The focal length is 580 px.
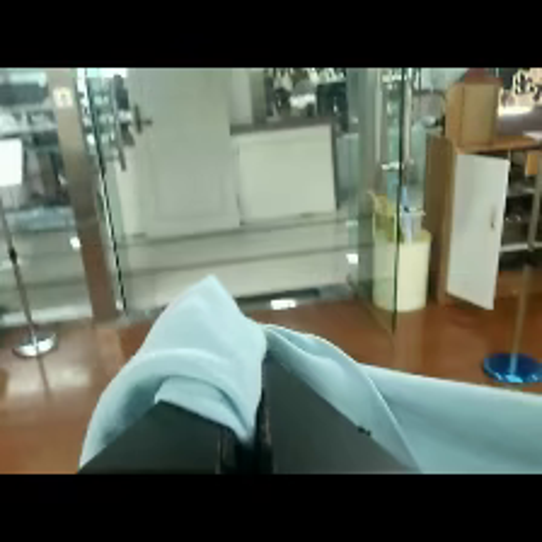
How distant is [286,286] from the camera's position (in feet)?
6.866

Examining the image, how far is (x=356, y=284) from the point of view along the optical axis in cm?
213.3

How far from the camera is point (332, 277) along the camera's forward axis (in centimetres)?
211.7

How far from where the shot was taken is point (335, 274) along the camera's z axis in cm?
211.5
